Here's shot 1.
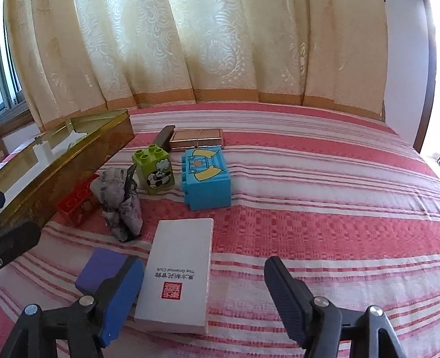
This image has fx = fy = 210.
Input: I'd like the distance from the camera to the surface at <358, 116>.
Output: 44.0 centimeters
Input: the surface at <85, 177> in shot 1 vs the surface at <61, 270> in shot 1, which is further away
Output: the surface at <85, 177> in shot 1
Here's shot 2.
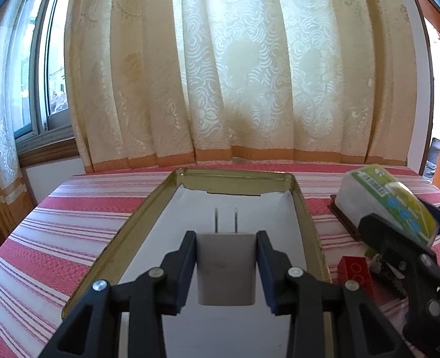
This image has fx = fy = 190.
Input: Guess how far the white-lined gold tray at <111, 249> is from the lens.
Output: 15.7 centimeters
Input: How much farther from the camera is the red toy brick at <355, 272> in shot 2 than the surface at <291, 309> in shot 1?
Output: 7.2 centimeters
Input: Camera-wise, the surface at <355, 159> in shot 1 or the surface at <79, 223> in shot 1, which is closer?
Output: the surface at <79, 223> in shot 1
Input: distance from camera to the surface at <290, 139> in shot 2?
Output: 44.2 centimeters
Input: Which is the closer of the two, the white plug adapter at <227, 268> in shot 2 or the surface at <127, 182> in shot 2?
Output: the white plug adapter at <227, 268> in shot 2
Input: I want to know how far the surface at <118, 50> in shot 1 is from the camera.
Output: 41.3 centimeters
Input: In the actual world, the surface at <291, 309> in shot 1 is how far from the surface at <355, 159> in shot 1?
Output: 27.5 centimeters
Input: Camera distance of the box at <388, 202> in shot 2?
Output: 7.9 centimeters
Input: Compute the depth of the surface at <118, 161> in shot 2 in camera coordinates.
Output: 45.9 centimeters
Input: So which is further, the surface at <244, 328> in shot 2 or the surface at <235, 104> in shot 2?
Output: the surface at <235, 104> in shot 2
